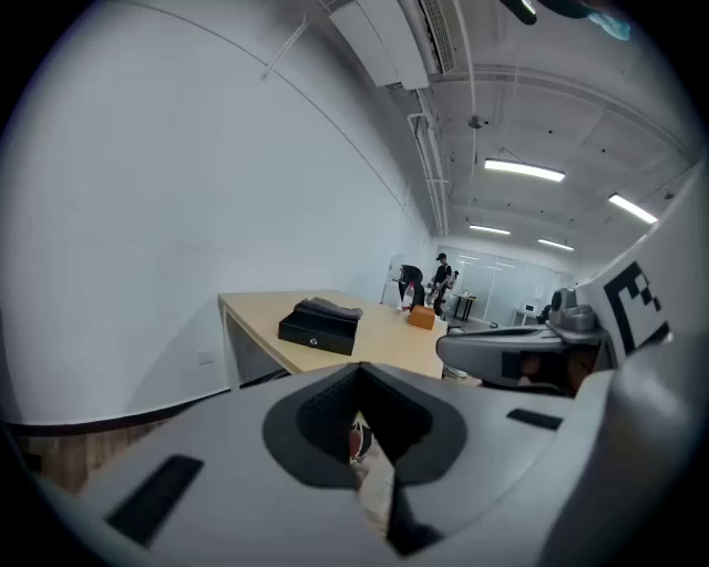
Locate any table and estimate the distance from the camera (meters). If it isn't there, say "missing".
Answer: (254, 310), 0.6 m
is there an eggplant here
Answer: No.
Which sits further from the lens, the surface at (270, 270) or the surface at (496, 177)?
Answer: surface at (496, 177)
